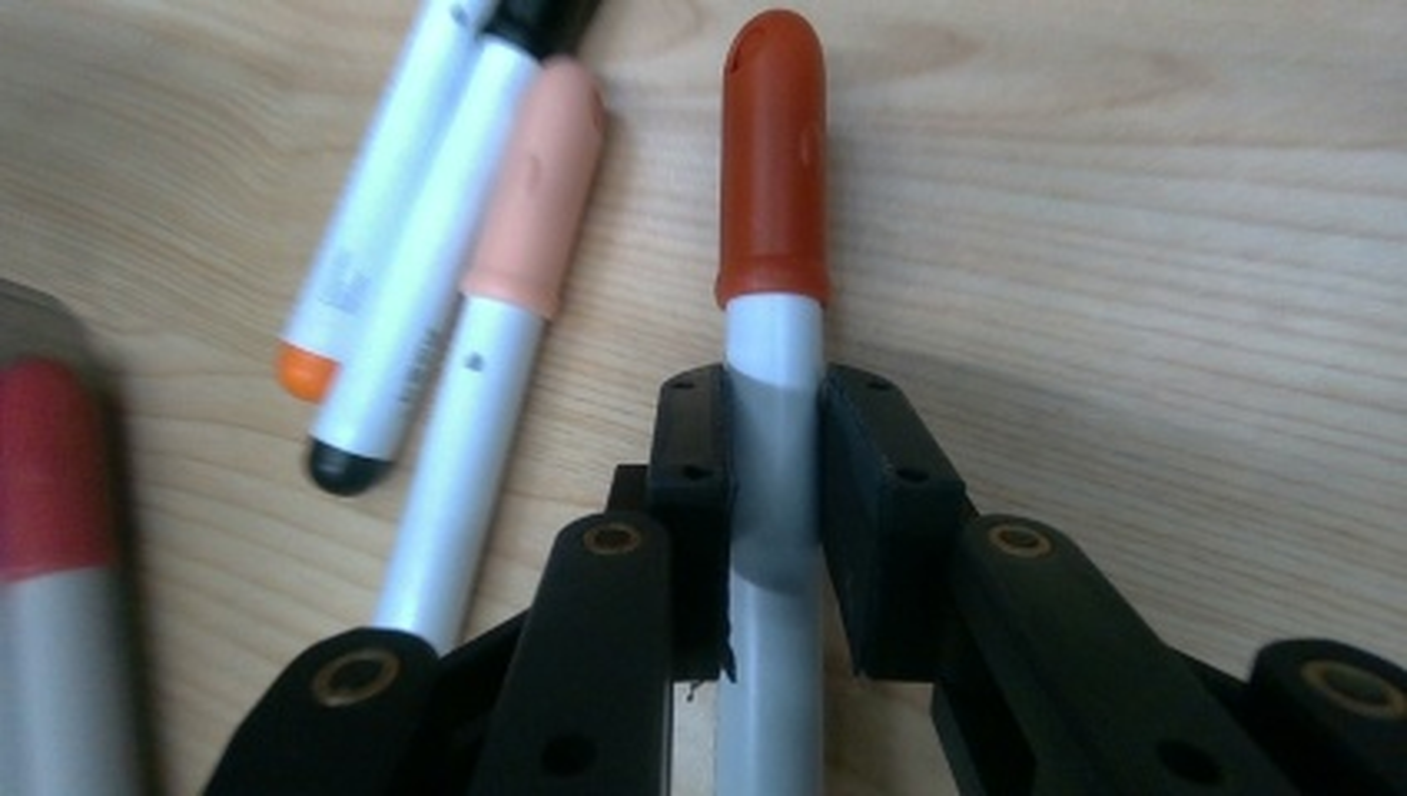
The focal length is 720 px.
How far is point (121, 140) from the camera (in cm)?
17.9
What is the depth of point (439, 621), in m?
0.13
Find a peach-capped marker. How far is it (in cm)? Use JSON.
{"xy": [516, 273], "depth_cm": 12.6}
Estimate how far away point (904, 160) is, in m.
0.13
